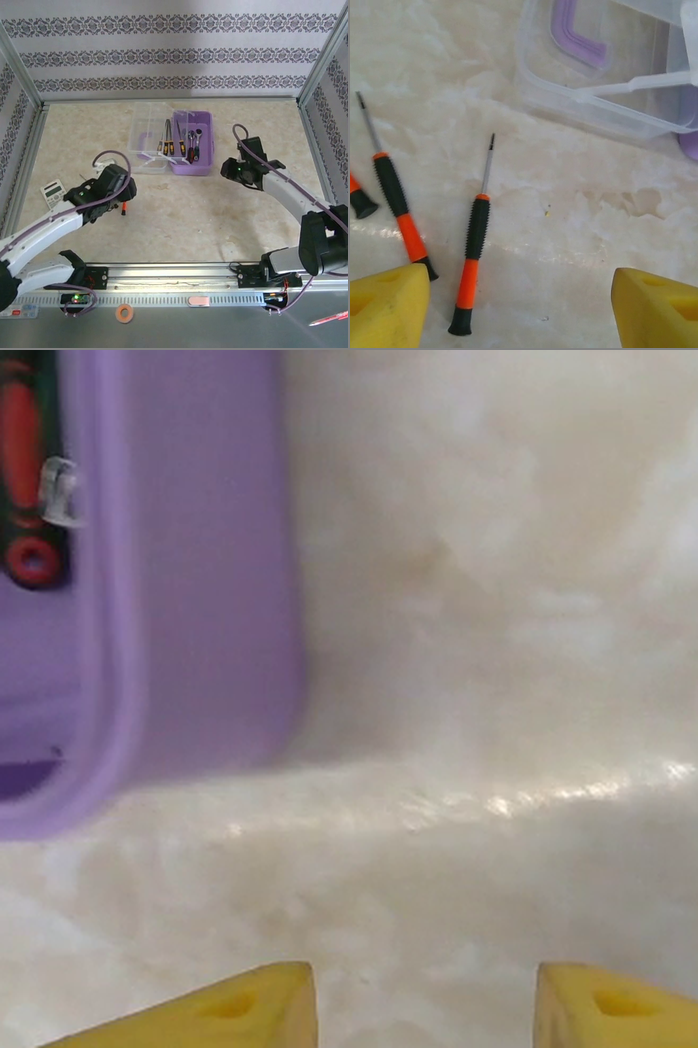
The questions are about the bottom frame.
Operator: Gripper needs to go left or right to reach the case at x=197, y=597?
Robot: Left.
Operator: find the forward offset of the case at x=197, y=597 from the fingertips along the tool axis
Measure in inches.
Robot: Approximately 2.8 in.
